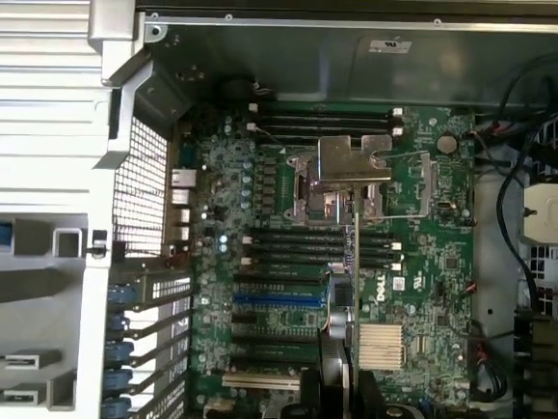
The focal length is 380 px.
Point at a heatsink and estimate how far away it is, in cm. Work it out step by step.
Pixel: (375, 346)
Opposite edges: (382, 324), (382, 370)
Size in the image = 370 − 324 = 46 px
True size ≈ 4.5 cm
Depth = focal length × true size / size in the image = 380 × 4.5 / 46 = 37.2 cm
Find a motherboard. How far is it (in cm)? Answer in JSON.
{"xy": [434, 233], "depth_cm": 39.0}
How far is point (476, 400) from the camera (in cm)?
38.1
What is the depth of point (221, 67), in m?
0.332
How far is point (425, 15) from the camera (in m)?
0.259
